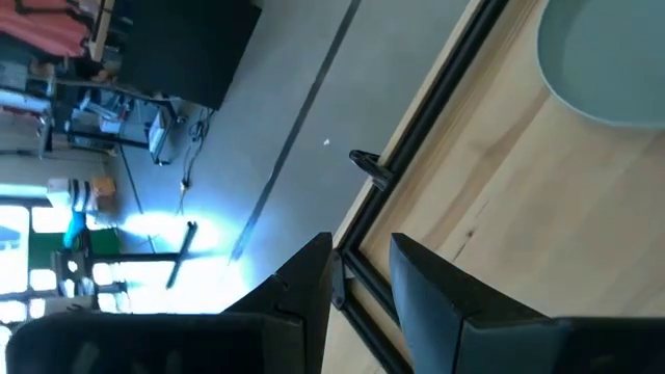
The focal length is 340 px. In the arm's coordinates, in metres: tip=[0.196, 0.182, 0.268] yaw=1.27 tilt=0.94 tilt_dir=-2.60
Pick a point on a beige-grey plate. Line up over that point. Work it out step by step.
Beige-grey plate: at (601, 35)
Going straight down, the gripper lands at: (568, 257)
Error right in the picture ≈ 0.053 m
Error up in the picture ≈ 0.193 m
Picture right, in the arm's axes = (cos(yaw), sin(yaw)) = (cos(1.27), sin(1.27)) = (0.296, 0.955)
Picture up, in the arm's axes = (-sin(yaw), cos(yaw)) = (-0.955, 0.296)
Move = error right × picture right + error up × picture up = 0.053 × (0.296, 0.955) + 0.193 × (-0.955, 0.296) = (-0.169, 0.108) m
Target = tip + move = (0.196, 0.182) + (-0.169, 0.108) = (0.027, 0.290) m
Length of the move = √((-0.169)² + 0.108²) = 0.201 m
Lined up before the move (within 0.02 m)? 0.201 ≥ 0.02, so no
